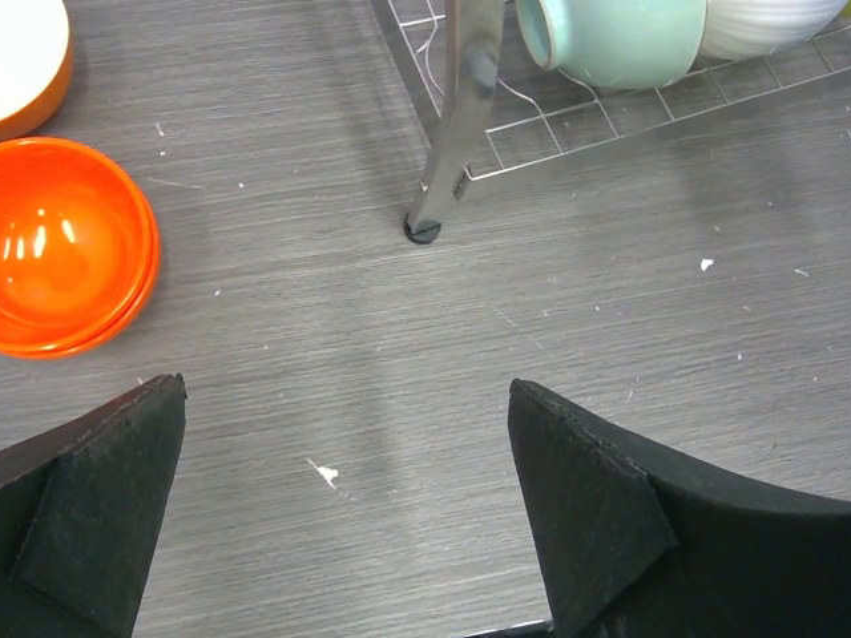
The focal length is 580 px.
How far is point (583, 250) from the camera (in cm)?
37.0
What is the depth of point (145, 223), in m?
0.290
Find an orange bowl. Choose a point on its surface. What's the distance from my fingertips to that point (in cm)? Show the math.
Where the fingertips would meet: at (345, 391), depth ≈ 14.9 cm
Orange bowl: at (36, 245), depth ≈ 30.5 cm
Forward = object depth − fingertip depth = 30.5 − 14.9 = 15.6 cm
Right of the fingertips ≈ -16.7 cm
Down from the fingertips ≈ -5.9 cm
Distance = √(forward² + right² + down²) = √(15.6² + (-16.7)² + (-5.9)²) = 23.6 cm
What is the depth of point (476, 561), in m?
0.324
